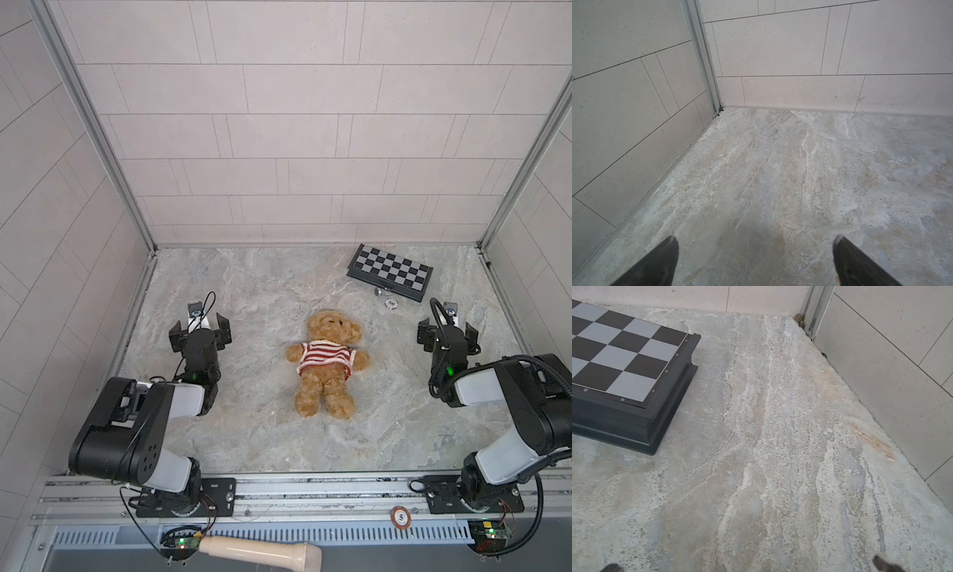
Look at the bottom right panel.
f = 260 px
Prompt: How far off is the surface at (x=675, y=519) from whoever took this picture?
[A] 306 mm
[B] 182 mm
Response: B

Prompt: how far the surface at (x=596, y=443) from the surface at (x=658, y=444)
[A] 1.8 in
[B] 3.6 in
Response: A

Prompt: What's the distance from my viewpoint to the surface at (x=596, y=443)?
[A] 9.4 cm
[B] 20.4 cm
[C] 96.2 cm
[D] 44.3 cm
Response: B

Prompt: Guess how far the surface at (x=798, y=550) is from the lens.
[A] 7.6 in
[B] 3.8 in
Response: A

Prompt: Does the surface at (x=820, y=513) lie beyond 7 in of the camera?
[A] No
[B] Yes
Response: B

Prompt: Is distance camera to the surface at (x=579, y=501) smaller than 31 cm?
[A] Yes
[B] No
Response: A

